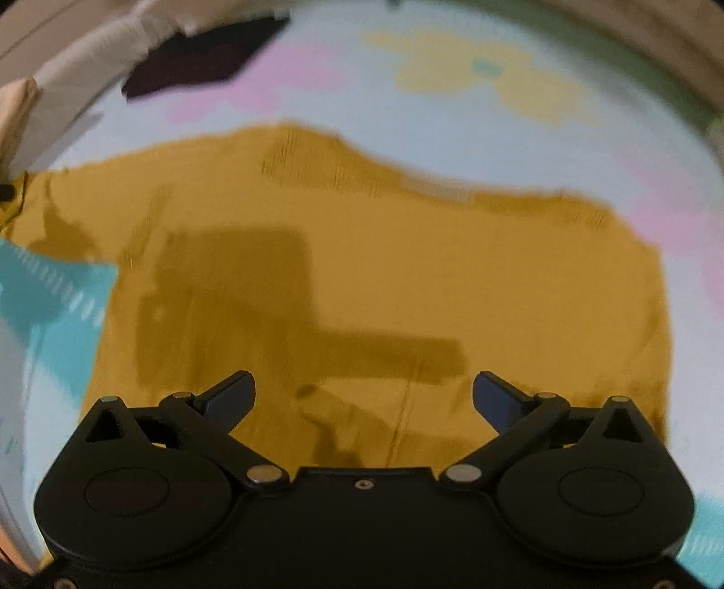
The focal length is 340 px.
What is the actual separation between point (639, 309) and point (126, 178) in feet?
1.527

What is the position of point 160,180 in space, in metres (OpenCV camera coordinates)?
(-0.182, -0.109, 0.243)

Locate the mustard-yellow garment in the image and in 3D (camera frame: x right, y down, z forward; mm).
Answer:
[407,272], at (26, -20, 212)

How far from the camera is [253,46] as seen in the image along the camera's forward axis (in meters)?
0.348

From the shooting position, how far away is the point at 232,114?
287mm

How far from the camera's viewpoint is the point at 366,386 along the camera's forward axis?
0.181 metres

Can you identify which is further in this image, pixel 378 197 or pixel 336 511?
pixel 378 197

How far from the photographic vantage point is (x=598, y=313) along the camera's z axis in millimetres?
204

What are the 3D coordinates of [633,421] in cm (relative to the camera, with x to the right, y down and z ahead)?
(7.3, 3.2, 6.7)

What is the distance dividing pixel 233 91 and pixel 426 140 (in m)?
0.227

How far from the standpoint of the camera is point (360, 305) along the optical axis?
0.200 metres

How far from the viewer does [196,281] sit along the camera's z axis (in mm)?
203

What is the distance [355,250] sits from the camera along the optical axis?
0.217 m

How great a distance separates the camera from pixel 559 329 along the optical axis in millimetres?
199

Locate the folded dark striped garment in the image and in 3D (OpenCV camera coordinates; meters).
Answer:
(199,67), at (-0.220, -0.310, 0.324)

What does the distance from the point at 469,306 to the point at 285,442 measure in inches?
5.29

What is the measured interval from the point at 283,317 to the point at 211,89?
0.316 m

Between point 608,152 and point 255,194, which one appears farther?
point 608,152

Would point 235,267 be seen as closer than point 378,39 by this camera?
Yes
